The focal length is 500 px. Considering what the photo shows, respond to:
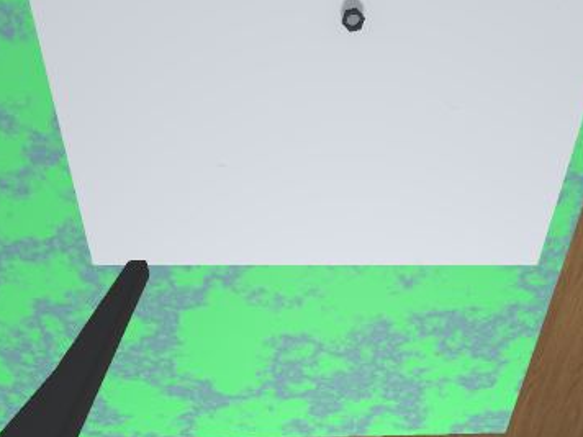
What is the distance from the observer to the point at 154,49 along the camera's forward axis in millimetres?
325

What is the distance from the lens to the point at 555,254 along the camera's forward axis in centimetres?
42.3

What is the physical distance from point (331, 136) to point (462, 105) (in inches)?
3.80

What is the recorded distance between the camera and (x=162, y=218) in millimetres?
406

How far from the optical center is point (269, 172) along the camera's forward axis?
1.244 feet

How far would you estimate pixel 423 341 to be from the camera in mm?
488

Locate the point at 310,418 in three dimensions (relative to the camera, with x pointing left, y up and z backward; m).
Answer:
(-0.022, -0.206, -0.557)

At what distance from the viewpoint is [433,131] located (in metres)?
0.35

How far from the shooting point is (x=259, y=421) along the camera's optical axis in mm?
561

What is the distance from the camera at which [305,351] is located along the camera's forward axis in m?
0.50

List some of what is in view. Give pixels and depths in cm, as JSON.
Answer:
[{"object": "nut", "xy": [352, 27], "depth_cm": 30.8}]

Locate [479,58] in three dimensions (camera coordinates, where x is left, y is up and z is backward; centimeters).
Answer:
(-12.8, 10.9, -32.1)
